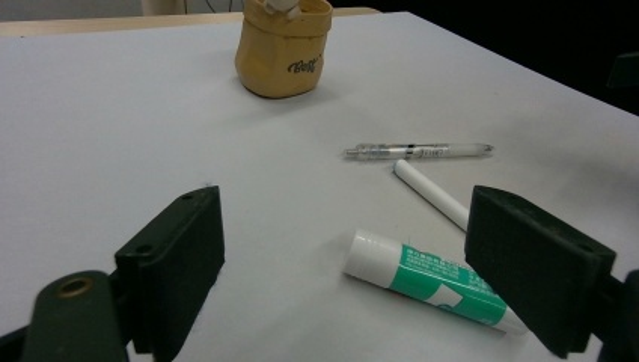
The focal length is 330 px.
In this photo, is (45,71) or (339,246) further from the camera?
(45,71)

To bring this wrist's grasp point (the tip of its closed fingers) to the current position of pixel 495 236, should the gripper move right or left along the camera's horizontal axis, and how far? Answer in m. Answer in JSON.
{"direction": "right", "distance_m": 0.036}

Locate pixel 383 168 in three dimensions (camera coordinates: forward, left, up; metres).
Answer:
(0.262, -0.051, 0.011)

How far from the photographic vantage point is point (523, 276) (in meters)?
0.077

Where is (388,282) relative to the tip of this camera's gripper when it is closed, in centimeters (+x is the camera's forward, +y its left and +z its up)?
(5.5, -2.6, -4.5)

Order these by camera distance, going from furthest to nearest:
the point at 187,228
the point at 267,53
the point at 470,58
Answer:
the point at 470,58 > the point at 267,53 > the point at 187,228

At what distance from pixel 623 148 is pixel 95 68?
0.552m

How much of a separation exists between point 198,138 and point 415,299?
18.7 cm

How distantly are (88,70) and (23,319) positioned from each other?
23.7 cm

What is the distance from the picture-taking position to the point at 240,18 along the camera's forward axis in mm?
506

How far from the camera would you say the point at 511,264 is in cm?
8.0

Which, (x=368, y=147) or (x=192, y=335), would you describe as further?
(x=368, y=147)

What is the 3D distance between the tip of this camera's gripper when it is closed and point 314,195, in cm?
11.2

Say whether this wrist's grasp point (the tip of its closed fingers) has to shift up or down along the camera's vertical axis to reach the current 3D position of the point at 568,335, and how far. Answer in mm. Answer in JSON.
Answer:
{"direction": "down", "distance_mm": 24}

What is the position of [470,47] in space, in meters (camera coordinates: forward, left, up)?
(0.547, -0.255, 0.225)

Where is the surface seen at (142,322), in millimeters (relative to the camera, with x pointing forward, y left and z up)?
(66, 36, -28)

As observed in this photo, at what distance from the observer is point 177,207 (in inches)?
3.22

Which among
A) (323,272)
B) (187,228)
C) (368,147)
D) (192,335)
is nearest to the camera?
(187,228)

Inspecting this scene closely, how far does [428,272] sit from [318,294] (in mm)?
58

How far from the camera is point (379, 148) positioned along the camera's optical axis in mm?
267

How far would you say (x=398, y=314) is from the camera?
0.563ft

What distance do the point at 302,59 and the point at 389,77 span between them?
0.480ft

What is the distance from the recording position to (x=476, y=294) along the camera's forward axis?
0.164 meters

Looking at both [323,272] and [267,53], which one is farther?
[267,53]

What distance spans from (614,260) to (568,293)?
0.010m

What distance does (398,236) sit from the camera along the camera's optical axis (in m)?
0.212

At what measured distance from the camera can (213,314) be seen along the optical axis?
0.506ft
